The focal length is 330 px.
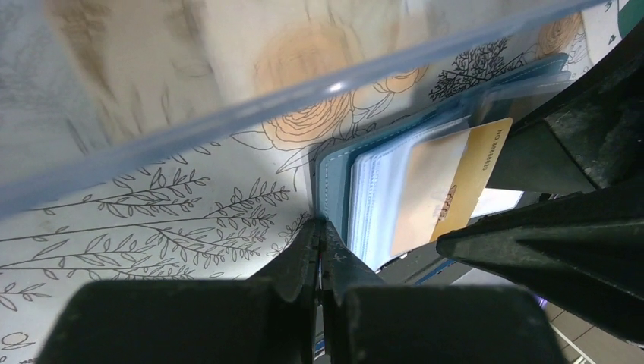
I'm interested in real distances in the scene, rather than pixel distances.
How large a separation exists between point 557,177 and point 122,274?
0.196 metres

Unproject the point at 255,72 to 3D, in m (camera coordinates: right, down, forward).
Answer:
(-0.019, -0.032, 0.091)

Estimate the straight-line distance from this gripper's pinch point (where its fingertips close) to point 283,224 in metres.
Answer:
0.018

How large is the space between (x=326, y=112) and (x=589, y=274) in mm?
107

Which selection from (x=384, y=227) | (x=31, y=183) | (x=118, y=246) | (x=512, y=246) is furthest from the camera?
(x=384, y=227)

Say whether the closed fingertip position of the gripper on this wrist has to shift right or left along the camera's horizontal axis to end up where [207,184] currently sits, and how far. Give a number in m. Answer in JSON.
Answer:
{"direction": "left", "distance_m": 0.035}

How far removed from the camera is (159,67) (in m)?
0.078

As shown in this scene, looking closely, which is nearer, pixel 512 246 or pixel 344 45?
pixel 344 45

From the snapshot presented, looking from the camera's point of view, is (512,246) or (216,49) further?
(512,246)

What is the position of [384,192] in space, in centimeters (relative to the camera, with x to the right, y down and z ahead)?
(2.7, 0.3, 14.7)

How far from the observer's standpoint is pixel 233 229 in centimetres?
12.4

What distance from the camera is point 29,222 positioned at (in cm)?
8.3

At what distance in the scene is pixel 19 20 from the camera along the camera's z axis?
0.060m

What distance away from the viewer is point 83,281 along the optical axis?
10.2 centimetres

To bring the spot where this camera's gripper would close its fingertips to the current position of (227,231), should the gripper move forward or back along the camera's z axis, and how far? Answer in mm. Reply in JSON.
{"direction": "back", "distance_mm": 26}

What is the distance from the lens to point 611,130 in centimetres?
13.9

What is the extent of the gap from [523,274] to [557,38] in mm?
124

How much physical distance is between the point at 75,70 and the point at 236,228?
7.3cm

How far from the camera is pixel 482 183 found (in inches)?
7.00

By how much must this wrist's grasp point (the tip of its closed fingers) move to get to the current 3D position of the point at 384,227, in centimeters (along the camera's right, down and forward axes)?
(3.3, 0.3, 1.6)

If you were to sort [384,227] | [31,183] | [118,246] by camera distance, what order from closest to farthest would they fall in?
[31,183], [118,246], [384,227]

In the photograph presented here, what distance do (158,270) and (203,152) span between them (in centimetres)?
5.0

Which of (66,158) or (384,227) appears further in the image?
(384,227)

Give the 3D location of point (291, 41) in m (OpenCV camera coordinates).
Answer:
(-0.009, -0.041, 0.091)

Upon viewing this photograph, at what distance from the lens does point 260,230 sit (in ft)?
0.438

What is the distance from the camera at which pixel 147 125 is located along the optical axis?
8.4 cm
